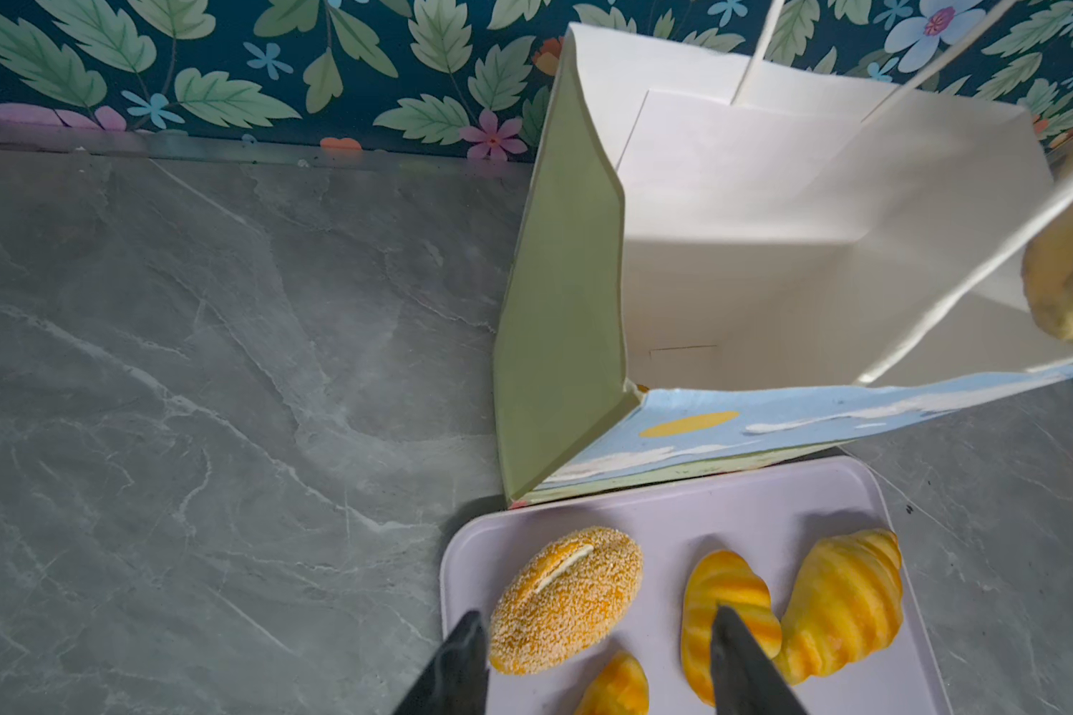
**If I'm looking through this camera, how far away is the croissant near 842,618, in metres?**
0.351 m or so.

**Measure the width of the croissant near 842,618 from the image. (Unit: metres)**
0.082 m wide.

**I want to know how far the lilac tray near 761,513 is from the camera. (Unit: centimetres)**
Looks like 40.5 cm.

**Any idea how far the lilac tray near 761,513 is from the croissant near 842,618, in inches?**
Around 3.5 in, point to point.

